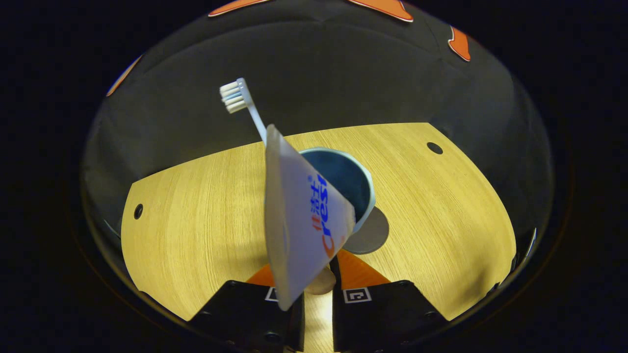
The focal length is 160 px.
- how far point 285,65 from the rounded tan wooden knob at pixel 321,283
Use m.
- My estimate is 0.33 m.
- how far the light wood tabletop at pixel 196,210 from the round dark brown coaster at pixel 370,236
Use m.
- My estimate is 0.34 m.
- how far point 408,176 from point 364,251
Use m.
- My estimate is 0.22 m.
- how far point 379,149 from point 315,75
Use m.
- My estimate is 0.25 m.
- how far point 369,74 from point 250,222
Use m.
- My estimate is 0.40 m.
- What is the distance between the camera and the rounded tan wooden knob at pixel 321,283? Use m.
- The depth is 0.08 m.
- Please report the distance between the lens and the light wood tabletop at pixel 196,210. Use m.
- About 0.26 m from the camera.
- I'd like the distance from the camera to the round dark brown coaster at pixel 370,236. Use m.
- 0.23 m.
